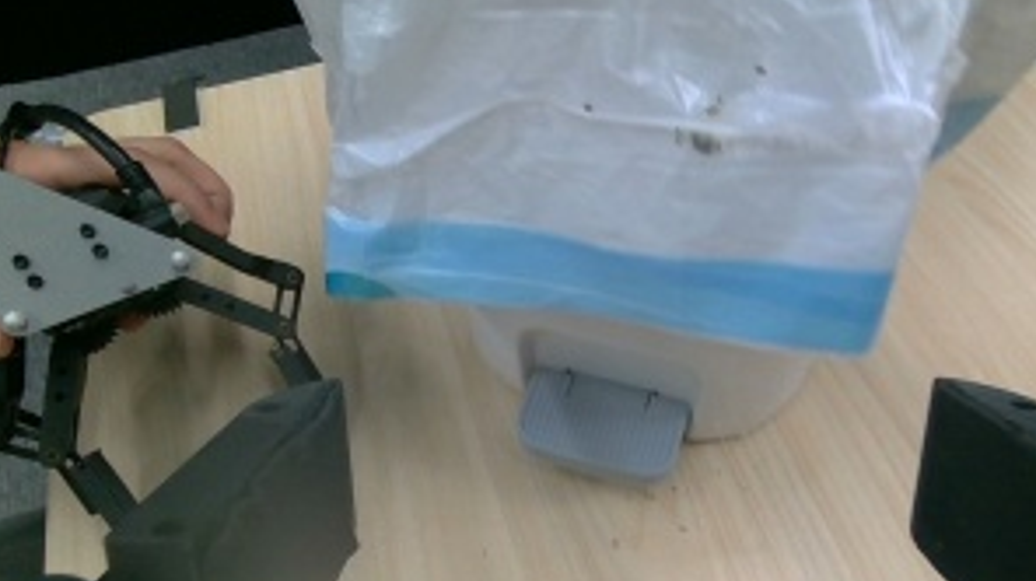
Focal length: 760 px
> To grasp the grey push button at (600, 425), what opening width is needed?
About 4.1 cm.
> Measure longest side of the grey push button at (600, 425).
About 6.7 cm.
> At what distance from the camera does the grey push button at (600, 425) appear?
About 31.5 cm.
